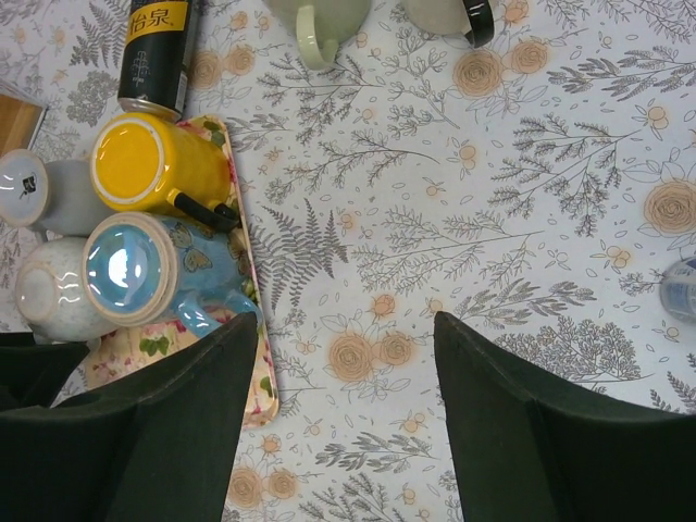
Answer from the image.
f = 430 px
**Question:** Along the approach axis only, how far from the fingertips to the speckled white mug at (57,309) (centimeters)?
**Answer:** 11.9 cm

**Question:** which closer to fingertip, the yellow mug at (153,168) or the floral tray at (126,350)
**Answer:** The yellow mug

**Question:** How much lateral travel brings the tool tip in line with the speckled white mug at (57,309) (centimeters)?
**Answer:** 24.6 cm to the left

